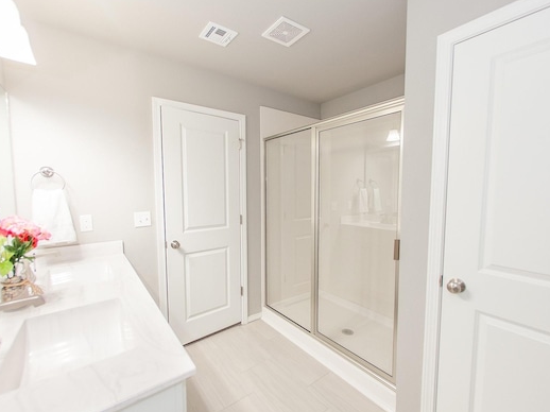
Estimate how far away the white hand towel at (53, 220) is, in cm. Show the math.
Edges: (44, 189), (58, 244)
Physical size ~ 34.3 cm
Size in the image = sqrt((58 - 44)**2 + (244 - 189)**2) = 57 px
Focal length ~ 250 px
Distance from the camera = focal length * physical size / size in the image = 250 * 34.3 / 57 = 150.4 cm
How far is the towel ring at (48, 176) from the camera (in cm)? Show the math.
Edges: (30, 184), (65, 183)
Physical size ~ 21.7 cm
Size in the image = sqrt((65 - 30)**2 + (184 - 183)**2) = 35 px
Distance from the camera = focal length * physical size / size in the image = 250 * 21.7 / 35 = 155.0 cm
